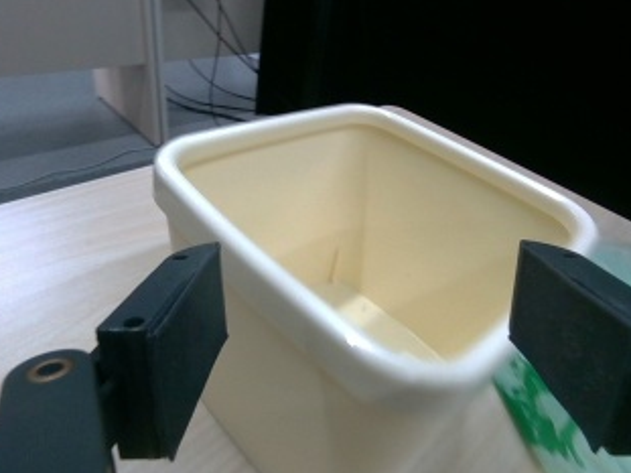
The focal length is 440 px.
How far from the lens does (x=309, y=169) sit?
0.268 metres

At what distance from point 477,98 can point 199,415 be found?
110.9 cm

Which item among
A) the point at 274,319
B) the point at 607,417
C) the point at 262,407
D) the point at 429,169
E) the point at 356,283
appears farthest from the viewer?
the point at 356,283

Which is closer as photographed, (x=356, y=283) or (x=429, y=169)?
(x=429, y=169)

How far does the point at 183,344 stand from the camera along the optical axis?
3.07 inches

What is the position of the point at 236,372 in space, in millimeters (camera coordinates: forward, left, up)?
(213, 38, -65)

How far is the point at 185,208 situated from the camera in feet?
0.571

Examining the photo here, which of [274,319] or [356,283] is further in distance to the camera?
[356,283]

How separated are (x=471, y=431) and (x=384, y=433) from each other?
0.506 ft

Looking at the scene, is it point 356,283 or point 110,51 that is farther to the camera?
point 110,51

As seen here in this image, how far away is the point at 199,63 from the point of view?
2337 mm

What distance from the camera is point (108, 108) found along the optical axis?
1967 millimetres

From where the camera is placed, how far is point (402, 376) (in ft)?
0.415

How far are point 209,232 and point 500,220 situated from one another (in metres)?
0.165

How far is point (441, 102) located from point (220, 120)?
107.6 cm

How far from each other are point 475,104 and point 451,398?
1157 millimetres

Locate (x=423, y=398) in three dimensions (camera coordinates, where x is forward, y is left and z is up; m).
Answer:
(0.128, -0.032, -0.048)

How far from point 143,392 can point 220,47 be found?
1843 millimetres

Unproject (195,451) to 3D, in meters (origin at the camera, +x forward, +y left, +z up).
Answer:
(0.240, 0.065, -0.117)

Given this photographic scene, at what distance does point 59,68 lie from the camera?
140.8cm

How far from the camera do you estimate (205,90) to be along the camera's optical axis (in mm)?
2142

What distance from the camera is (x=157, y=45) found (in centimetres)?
154.1

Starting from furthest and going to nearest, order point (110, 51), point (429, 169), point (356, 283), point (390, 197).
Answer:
point (110, 51), point (356, 283), point (390, 197), point (429, 169)
